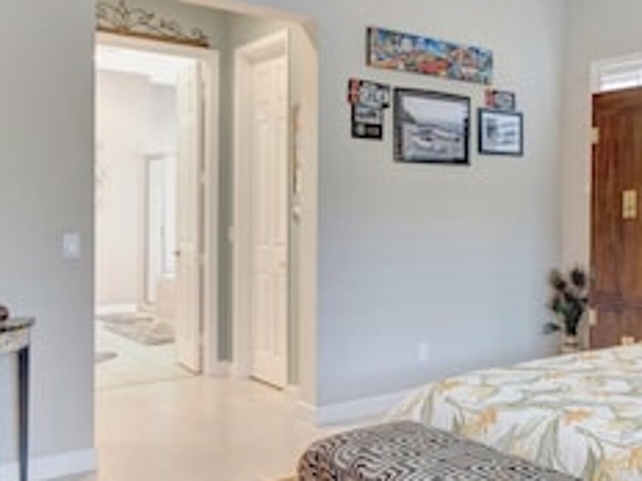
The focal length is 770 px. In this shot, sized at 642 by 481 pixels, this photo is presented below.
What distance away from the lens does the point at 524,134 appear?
18.3 ft

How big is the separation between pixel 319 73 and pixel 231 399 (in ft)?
8.02

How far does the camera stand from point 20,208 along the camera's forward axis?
4.09m

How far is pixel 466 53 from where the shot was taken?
17.3ft

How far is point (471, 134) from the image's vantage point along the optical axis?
210 inches

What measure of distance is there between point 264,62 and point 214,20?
597 mm

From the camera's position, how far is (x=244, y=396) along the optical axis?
5860mm

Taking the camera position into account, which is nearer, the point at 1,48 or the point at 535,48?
the point at 1,48

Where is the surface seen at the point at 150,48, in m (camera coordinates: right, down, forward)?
(-1.20, -1.46, 6.35)

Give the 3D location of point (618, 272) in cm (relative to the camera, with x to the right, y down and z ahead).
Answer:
(193, 21, 468)

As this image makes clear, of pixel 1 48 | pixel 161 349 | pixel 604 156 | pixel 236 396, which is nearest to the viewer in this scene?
pixel 1 48

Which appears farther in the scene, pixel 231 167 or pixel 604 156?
pixel 231 167

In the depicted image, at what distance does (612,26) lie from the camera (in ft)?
17.4

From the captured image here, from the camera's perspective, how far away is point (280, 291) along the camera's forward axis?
5.95 m

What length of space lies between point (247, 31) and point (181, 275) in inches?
88.1

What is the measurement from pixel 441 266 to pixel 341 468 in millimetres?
2833

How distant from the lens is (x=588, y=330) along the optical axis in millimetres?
5400

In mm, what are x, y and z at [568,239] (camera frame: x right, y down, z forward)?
(1947, -9, 5738)

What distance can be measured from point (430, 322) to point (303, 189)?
49.0 inches

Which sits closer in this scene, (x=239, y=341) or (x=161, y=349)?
(x=239, y=341)

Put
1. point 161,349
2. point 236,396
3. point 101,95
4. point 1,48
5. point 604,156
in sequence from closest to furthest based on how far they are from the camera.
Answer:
point 1,48, point 604,156, point 236,396, point 161,349, point 101,95

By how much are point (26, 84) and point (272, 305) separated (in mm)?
2558

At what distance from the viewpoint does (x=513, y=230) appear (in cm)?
557
